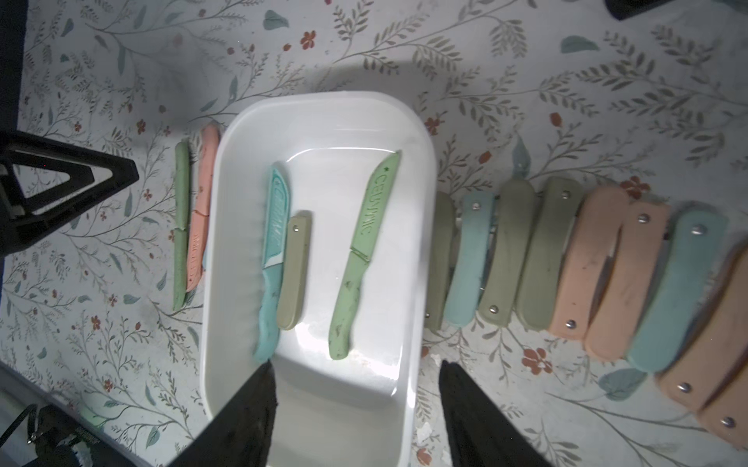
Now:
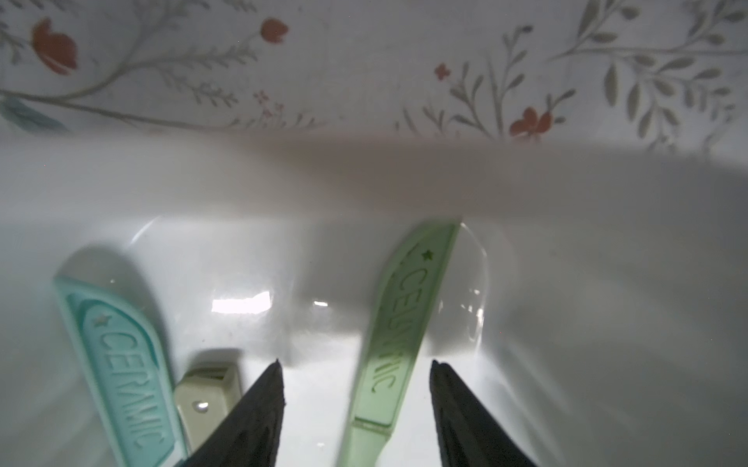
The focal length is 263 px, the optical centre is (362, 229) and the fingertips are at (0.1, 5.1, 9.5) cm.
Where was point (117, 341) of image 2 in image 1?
[278, 193]
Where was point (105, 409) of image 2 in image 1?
[266, 223]
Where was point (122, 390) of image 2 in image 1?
[273, 216]
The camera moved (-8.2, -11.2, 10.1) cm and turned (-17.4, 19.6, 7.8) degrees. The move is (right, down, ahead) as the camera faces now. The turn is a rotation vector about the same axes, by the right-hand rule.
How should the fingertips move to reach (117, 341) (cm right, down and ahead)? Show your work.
Same point in image 1: (278, 193)
Lens distortion: small
Corrected for the turn = (278, 193) rotated by (17.4, -19.6, -7.8) degrees = (133, 110)
Shift in y = 110 − 341 = -231 px
Pixels from centre = 110 − 229 = -119 px
Depth = (focal length × move down − pixels from centre × move ahead) / shift = (263 × (-11.2) − (-119) × 10.1) / (-231) = (-2945.6 − (-1201.9)) / (-231) = -1743.7 / (-231) = 7.5 cm
Right of the camera ≈ -7.0 cm
Down from the camera ≈ 3.0 cm
Offset = (right, down, depth) − fingertips = (-7.0, 3.0, 7.5) − (0.1, 5.1, 9.5) = (-7.1, -2.1, -2.0) cm
Between the fingers? no
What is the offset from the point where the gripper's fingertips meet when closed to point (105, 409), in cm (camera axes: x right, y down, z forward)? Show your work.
Same point in image 1: (266, 223)
Lens distortion: small
Corrected for the turn = (266, 223) rotated by (17.4, -19.6, -7.8) degrees = (128, 153)
Shift in y = 153 − 409 = -256 px
Pixels from centre = 153 − 229 = -76 px
Depth = (focal length × move down − pixels from centre × move ahead) / shift = (263 × (-11.2) − (-76) × 10.1) / (-256) = (-2945.6 − (-767.6)) / (-256) = -2178 / (-256) = 8.5 cm
Right of the camera ≈ -8.4 cm
Down from the camera ≈ 5.5 cm
Offset = (right, down, depth) − fingertips = (-8.4, 5.5, 8.5) − (0.1, 5.1, 9.5) = (-8.5, 0.4, -1.0) cm
Between the fingers? no
